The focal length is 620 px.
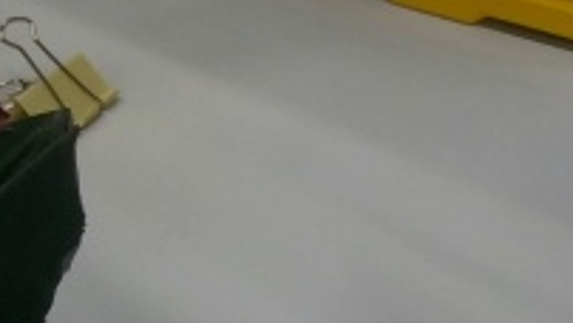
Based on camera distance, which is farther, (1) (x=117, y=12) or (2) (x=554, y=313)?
(1) (x=117, y=12)

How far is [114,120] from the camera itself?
0.277 metres

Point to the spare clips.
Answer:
(9,100)

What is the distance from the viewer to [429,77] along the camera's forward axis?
299mm

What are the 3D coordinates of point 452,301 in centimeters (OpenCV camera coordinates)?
(5.3, 4.5, 20.4)

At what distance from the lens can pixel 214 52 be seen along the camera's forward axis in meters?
0.319

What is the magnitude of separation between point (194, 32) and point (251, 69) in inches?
1.96

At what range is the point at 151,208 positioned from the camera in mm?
235

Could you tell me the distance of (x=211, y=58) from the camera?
314mm

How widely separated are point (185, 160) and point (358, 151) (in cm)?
7.2

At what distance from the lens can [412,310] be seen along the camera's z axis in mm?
202

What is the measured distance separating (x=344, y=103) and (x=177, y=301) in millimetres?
125

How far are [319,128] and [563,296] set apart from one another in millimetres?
116

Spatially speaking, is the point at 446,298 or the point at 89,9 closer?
the point at 446,298

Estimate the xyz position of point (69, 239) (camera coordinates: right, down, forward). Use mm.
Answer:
(-33, 12, 94)

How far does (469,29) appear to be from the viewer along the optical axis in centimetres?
33.5

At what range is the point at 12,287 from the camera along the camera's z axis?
3.13 inches

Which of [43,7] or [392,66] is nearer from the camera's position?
[392,66]
